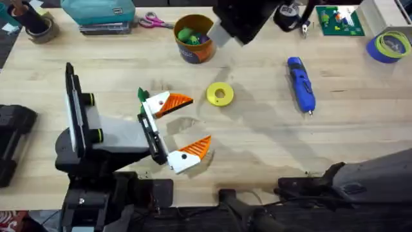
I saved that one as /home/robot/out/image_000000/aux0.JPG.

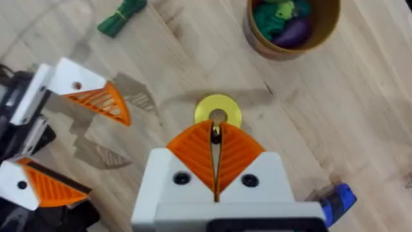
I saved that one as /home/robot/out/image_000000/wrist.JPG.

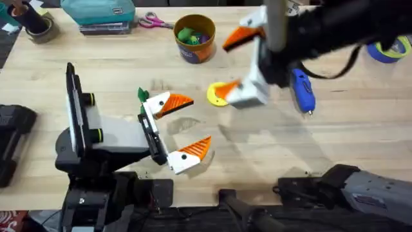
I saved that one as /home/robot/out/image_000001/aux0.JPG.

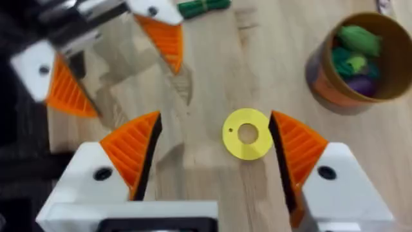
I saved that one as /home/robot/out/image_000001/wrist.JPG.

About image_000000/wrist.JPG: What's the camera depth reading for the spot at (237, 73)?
The depth is 44.8 cm.
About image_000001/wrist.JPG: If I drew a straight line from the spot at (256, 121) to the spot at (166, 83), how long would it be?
I'd say 17.5 cm.
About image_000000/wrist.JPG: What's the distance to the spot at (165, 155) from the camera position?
14.9 cm.
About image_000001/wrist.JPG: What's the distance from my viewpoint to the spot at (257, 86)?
Maybe 43.6 cm.
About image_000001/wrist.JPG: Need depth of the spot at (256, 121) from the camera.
The spot at (256, 121) sits about 40.7 cm away.
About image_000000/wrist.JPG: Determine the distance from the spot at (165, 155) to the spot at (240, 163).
4.8 cm or so.
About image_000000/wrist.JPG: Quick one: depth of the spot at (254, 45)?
Depth: 44.2 cm.
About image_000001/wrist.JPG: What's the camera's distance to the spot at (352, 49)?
It's about 38.5 cm away.
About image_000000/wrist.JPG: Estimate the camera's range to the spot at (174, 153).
Depth: 15.3 cm.
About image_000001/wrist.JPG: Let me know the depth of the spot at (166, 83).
Estimated at 42.9 cm.
